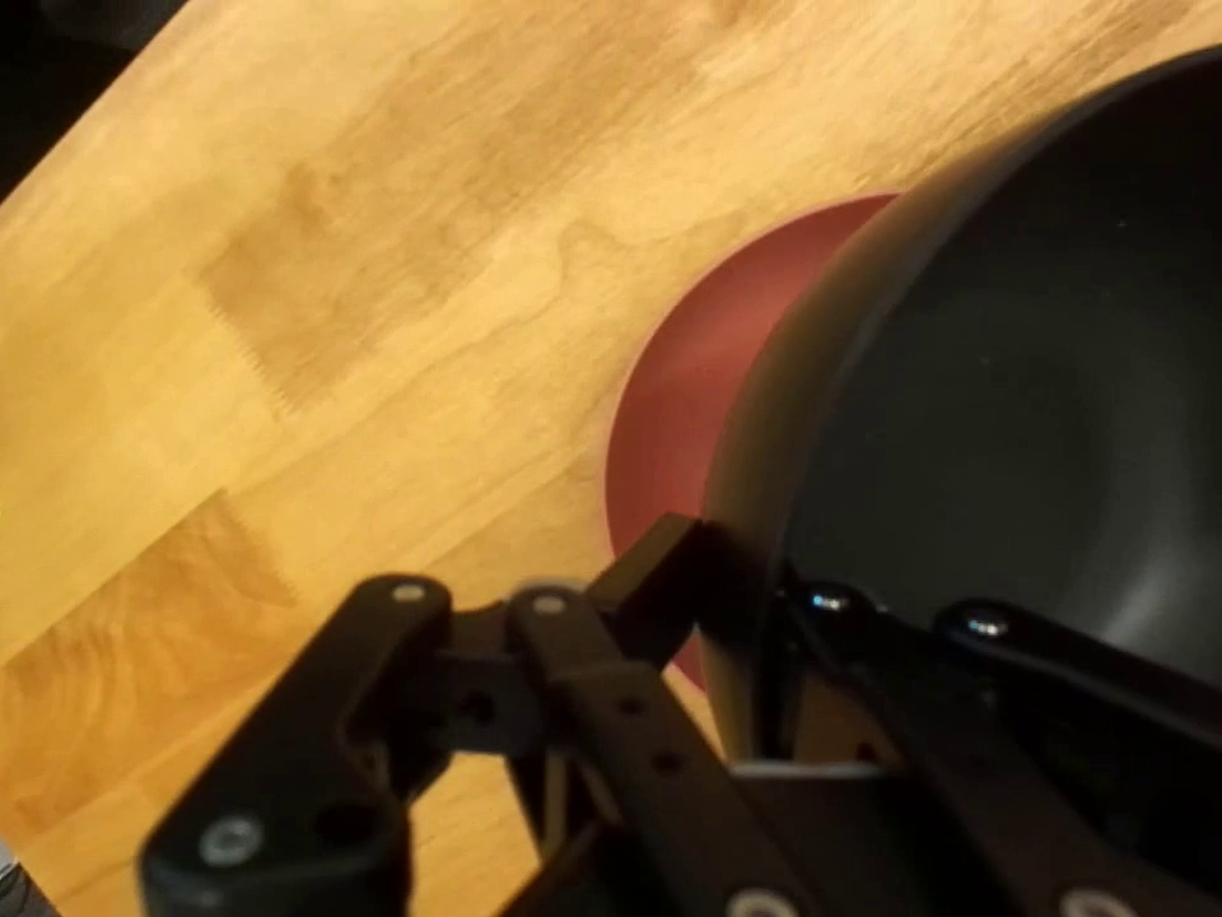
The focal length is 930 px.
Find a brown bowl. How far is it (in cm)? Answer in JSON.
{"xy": [677, 409], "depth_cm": 29.1}
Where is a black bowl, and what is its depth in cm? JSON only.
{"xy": [1027, 382], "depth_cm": 18.4}
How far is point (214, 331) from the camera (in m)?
0.38
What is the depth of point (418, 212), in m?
0.35
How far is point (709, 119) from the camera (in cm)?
31.8
